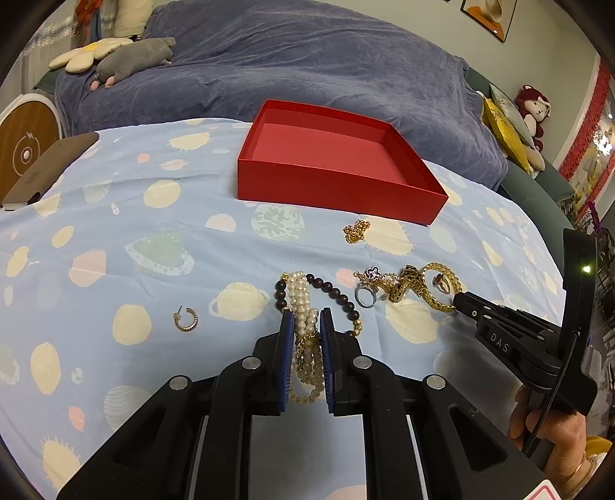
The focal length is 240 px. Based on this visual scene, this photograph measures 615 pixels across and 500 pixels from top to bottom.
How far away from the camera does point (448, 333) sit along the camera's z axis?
18.8 centimetres

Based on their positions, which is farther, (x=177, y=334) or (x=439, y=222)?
(x=439, y=222)

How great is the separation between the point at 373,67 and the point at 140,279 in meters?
1.30

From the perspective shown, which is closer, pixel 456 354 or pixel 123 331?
pixel 123 331

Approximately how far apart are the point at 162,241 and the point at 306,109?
0.33 meters

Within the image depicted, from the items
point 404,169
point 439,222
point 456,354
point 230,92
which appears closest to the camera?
point 456,354

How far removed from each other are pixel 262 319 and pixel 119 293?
12.1 cm

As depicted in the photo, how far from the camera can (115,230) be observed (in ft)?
0.58

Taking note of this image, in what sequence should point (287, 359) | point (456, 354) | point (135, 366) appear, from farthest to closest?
point (456, 354) > point (135, 366) > point (287, 359)

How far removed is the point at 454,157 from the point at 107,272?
1139 mm

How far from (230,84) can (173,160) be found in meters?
0.60

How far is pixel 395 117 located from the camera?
0.74 meters

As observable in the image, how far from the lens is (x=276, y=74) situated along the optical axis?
693mm

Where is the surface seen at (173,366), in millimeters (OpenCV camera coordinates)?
(-89, 71, 128)

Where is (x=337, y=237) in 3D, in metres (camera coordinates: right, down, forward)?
(0.028, -0.021, 0.234)

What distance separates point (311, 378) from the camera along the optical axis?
10.6cm

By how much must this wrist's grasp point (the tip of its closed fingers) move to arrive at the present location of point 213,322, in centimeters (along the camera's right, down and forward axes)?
(-6.7, 1.0, 2.4)

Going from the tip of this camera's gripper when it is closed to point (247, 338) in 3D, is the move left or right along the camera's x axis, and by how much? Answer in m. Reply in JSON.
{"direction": "left", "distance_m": 0.042}

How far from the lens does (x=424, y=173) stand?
0.947 feet

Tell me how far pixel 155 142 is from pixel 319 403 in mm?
398

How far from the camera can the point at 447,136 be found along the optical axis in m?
0.78

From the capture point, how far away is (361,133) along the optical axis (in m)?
0.40

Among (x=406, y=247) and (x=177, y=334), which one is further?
(x=406, y=247)

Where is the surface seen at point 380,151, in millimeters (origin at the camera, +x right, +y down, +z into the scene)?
(132, -196, 393)

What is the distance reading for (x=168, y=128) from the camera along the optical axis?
0.31m

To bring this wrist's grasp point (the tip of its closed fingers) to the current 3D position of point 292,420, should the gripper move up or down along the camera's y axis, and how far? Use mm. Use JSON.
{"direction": "down", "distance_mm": 67}

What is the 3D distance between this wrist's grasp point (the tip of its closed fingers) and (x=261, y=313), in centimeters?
5.1
